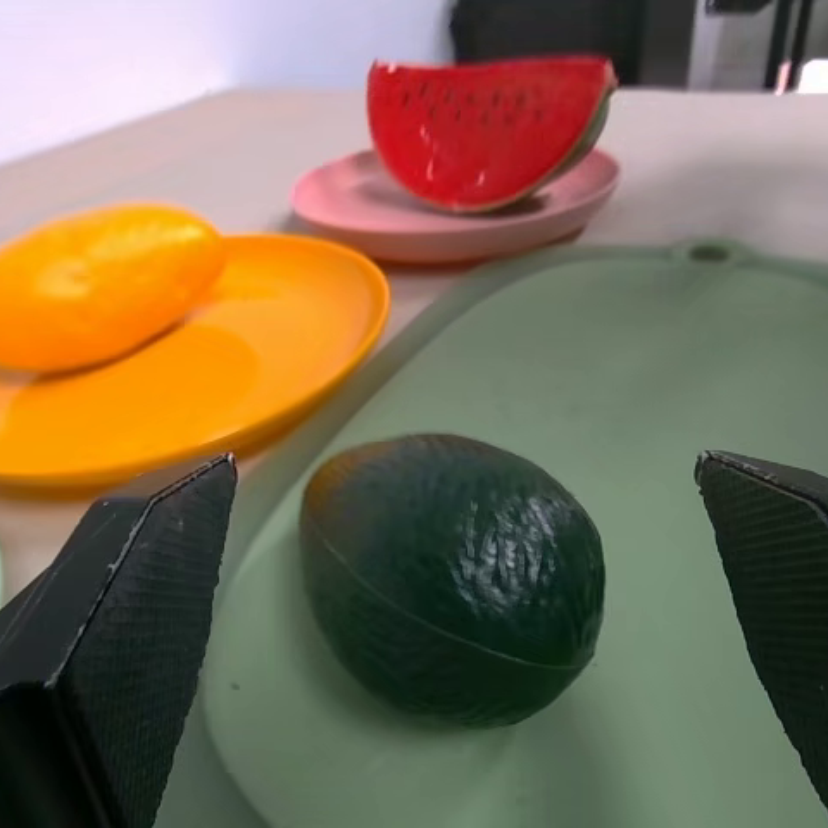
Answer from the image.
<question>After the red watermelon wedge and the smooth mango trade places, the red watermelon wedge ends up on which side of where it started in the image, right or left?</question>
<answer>Left</answer>
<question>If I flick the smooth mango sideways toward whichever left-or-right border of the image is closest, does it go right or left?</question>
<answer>Left</answer>
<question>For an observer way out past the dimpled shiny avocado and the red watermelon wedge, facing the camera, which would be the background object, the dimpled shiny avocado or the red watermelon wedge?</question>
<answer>The dimpled shiny avocado</answer>
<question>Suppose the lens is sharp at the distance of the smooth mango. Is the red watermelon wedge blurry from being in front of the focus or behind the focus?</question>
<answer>Behind the focus</answer>
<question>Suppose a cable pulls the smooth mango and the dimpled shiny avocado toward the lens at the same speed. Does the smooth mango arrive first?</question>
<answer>No</answer>
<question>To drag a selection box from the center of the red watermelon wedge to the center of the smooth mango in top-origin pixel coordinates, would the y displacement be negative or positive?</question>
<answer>Positive</answer>
